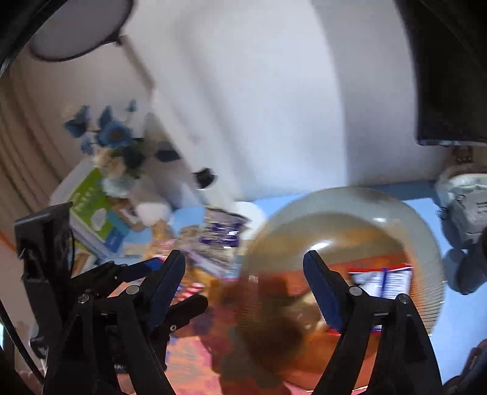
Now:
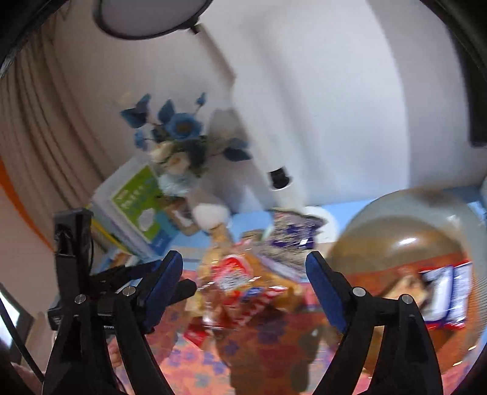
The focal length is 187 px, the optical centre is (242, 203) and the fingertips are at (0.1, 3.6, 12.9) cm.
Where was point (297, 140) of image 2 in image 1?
[223, 139]
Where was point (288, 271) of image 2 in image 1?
[213, 267]
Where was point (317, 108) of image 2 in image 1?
[240, 106]
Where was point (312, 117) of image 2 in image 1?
[236, 115]
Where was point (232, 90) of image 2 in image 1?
[152, 98]
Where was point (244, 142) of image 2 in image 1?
[170, 145]
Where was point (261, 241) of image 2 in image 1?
[194, 238]
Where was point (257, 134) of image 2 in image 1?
[175, 139]
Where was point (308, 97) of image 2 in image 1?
[231, 96]
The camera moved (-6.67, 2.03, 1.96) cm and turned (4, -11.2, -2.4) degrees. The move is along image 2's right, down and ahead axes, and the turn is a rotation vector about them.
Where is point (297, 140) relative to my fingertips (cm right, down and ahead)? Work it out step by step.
Same point in image 1: (223, 139)
Lens distortion: too large to triangulate
Depth by eye ≈ 32.2 cm
Right of the camera ≈ 10.1 cm
Down from the camera ≈ -11.6 cm
Offset = (right, down, depth) − fingertips = (10.1, -11.6, 32.2) − (0.1, 3.6, 12.9) = (10.0, -15.2, 19.3) cm
Is that point where the fingertips would close? no
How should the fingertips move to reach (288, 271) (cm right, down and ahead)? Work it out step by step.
Same point in image 1: (213, 267)
Lens distortion: too large to triangulate
Depth by eye ≈ 26.9 cm
Right of the camera ≈ 7.0 cm
Down from the camera ≈ 10.5 cm
Offset = (right, down, depth) − fingertips = (7.0, 10.5, 26.9) − (0.1, 3.6, 12.9) = (6.9, 6.9, 14.0) cm
Is that point where the fingertips would close? no
